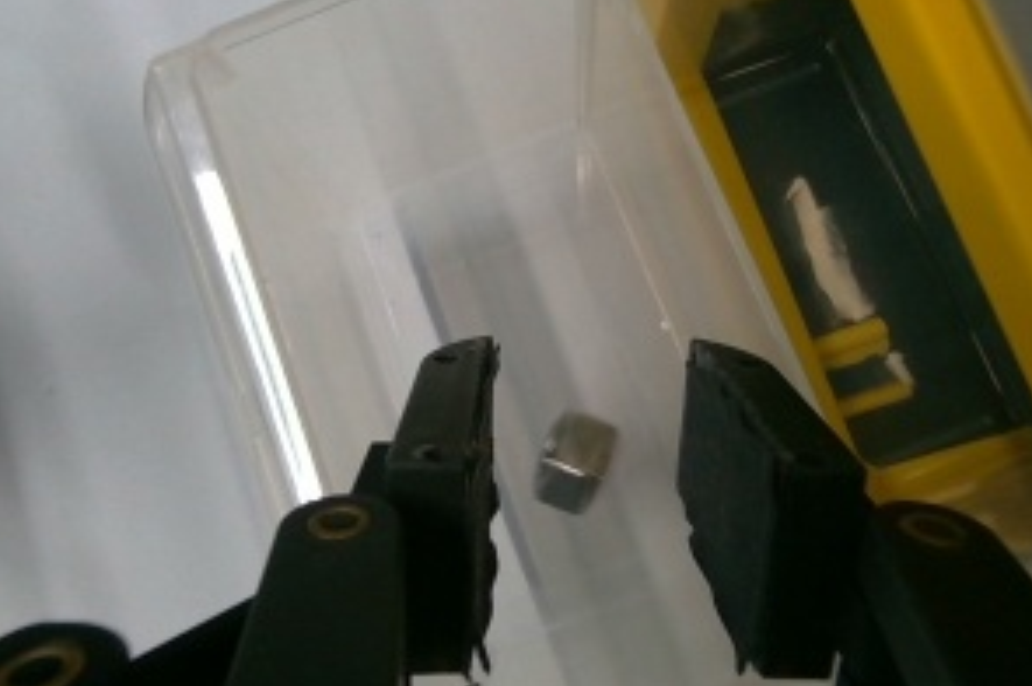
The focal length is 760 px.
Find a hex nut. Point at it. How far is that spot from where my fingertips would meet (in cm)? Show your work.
Where the fingertips would meet: at (573, 387), depth: about 11.2 cm
Hex nut: at (575, 460), depth: about 17.9 cm
Forward = object depth - fingertip depth = 17.9 - 11.2 = 6.7 cm
Right of the fingertips: about 0.6 cm
Down from the fingertips: about 2.1 cm
Distance = sqrt(forward^2 + right^2 + down^2) = sqrt(6.7^2 + 0.6^2 + 2.1^2) = 7.0 cm
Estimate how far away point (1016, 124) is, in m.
0.090
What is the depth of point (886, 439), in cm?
18.3
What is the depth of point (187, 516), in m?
0.212
